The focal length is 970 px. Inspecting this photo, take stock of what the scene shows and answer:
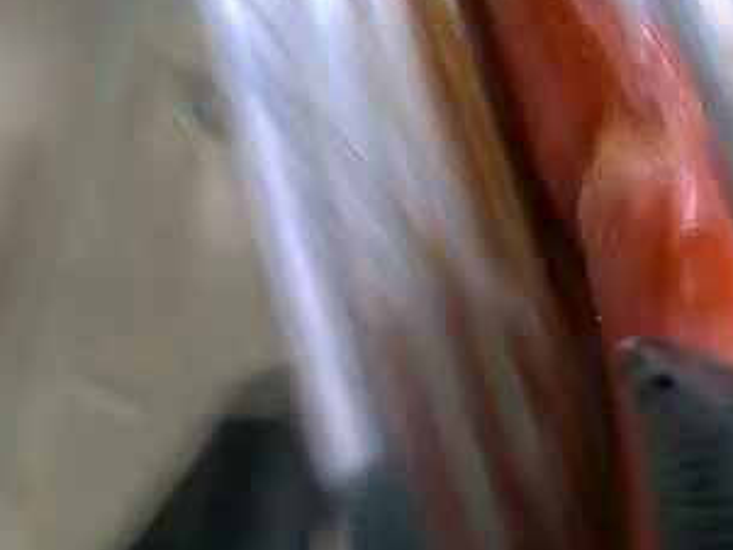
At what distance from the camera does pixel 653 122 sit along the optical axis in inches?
4.72

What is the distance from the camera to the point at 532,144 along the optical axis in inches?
5.16

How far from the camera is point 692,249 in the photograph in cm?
11.0

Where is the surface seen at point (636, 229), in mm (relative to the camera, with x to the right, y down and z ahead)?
(32, -5, 113)

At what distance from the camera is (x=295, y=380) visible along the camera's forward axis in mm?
93

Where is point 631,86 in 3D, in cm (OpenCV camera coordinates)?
(3.5, -2.5, 12.3)

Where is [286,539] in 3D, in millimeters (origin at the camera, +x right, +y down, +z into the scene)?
(-6, 21, 77)

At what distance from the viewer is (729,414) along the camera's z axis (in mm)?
80

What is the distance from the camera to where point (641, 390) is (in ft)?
0.320

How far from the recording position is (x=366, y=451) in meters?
0.093

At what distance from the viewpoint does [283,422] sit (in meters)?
0.085

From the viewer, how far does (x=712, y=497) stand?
7.3cm
